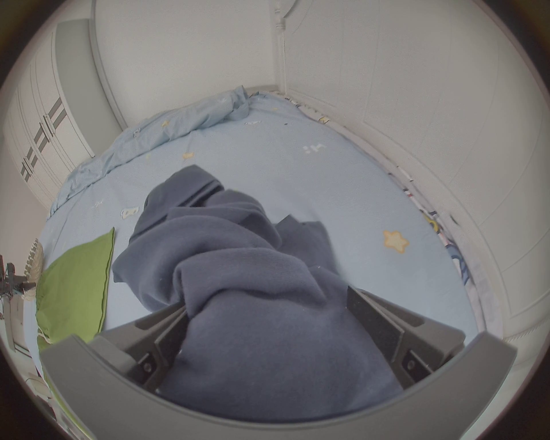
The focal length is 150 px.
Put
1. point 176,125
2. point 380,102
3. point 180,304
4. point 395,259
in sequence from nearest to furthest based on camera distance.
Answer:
point 180,304, point 395,259, point 380,102, point 176,125

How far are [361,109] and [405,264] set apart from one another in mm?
360

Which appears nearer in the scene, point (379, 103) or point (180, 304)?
point (180, 304)

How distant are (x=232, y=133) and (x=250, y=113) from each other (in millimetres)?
190

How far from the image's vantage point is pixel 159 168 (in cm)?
31.3

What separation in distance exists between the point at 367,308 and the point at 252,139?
0.389m

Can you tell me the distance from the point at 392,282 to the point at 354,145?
302 millimetres

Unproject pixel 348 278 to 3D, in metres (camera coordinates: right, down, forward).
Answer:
(0.079, 0.062, 0.142)

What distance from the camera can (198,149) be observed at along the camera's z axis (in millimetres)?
341

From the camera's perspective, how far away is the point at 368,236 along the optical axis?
16.9 centimetres

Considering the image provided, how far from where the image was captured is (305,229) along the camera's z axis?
167 millimetres

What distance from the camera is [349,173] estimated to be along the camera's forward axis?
0.792 ft

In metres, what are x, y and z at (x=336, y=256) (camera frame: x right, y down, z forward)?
(0.070, 0.041, 0.158)

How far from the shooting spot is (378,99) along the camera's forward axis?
0.220m

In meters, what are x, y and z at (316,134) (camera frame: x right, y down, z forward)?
(0.107, -0.215, 0.335)

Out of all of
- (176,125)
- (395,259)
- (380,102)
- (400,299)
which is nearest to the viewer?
(400,299)

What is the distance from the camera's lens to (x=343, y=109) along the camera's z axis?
1.154 ft

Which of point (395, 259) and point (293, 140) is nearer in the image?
point (395, 259)

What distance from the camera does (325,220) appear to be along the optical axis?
18.7 centimetres

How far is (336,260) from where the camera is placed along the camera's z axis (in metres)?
0.156

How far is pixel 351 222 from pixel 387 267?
7.2 centimetres

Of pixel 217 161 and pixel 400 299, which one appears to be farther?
pixel 217 161

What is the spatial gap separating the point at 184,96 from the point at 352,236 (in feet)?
5.446
